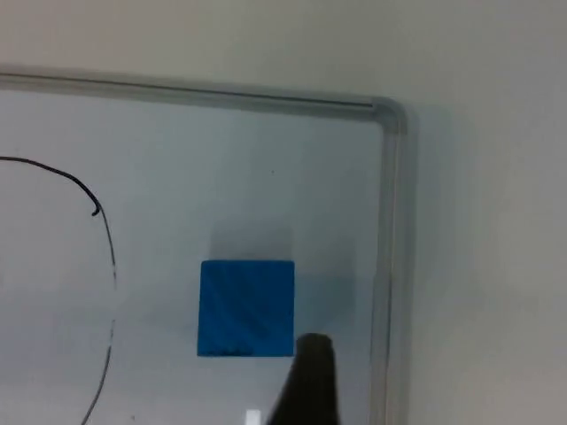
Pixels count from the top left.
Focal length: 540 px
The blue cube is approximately 5 centimeters in width.
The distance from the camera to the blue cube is 28 centimeters.
